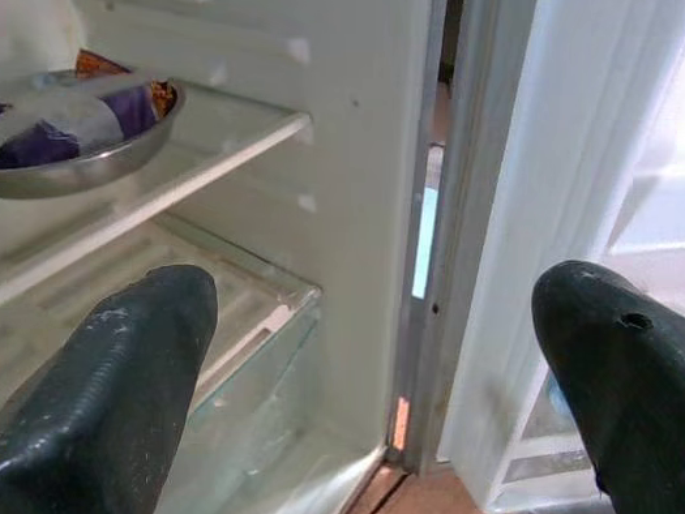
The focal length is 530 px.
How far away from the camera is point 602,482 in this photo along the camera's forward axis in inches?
3.26

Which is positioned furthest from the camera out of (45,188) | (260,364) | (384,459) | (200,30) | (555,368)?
(384,459)

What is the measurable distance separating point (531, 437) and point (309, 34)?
15.22 inches

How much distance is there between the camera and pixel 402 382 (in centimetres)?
53.7

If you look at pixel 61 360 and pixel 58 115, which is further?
pixel 58 115

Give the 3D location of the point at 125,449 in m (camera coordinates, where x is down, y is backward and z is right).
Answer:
(0.023, -0.064, -0.026)

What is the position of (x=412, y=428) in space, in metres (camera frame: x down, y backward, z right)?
(0.191, -0.586, 0.078)

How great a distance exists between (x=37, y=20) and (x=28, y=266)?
1.014ft

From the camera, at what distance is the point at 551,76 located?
270mm

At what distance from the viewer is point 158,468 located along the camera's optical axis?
2.98 inches

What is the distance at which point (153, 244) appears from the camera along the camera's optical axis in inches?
21.93

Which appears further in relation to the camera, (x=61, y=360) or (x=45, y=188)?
(x=45, y=188)

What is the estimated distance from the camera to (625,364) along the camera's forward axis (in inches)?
2.94

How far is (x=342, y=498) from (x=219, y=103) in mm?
457

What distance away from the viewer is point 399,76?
33.4cm

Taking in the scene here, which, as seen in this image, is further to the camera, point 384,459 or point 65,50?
point 384,459

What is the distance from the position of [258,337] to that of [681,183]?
0.35m

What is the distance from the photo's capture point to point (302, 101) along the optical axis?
386 mm

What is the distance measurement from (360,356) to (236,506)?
236 millimetres

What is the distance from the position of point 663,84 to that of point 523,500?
44.6 centimetres

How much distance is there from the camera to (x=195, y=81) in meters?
0.43

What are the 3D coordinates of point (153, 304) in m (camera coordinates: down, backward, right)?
(0.007, -0.077, -0.028)

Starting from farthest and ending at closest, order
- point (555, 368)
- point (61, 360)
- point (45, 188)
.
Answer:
point (45, 188)
point (555, 368)
point (61, 360)
